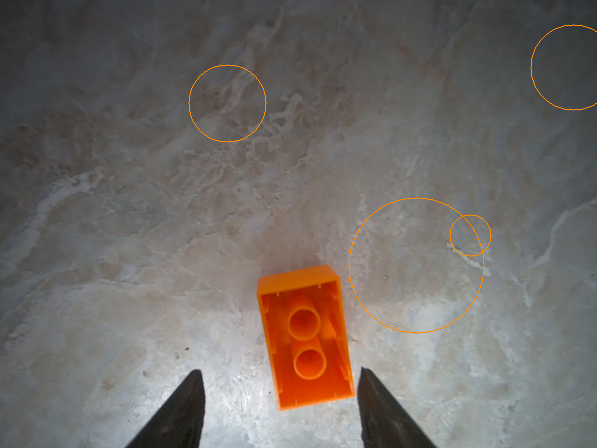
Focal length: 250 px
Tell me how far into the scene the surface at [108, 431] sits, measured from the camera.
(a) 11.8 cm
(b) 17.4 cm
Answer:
a
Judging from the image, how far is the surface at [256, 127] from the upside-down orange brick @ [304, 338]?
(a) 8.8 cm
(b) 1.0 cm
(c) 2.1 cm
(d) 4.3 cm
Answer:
a
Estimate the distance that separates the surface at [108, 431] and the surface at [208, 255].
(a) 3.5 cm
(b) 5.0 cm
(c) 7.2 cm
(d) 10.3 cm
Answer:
d
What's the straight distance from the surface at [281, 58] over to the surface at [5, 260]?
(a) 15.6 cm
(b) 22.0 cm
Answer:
a
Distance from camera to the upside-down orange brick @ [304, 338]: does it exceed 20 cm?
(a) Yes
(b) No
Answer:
b
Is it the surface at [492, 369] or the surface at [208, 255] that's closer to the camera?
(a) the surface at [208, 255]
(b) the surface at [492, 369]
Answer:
a
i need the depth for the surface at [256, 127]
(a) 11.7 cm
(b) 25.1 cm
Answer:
a
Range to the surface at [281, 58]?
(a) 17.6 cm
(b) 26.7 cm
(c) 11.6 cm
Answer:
c
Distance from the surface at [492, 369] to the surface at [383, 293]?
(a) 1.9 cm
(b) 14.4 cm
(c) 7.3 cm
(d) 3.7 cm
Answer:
c
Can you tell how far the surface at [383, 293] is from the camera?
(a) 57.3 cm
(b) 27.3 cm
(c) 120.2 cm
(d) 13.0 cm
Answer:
d
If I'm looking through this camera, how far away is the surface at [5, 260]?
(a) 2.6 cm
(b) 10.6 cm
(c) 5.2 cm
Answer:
b
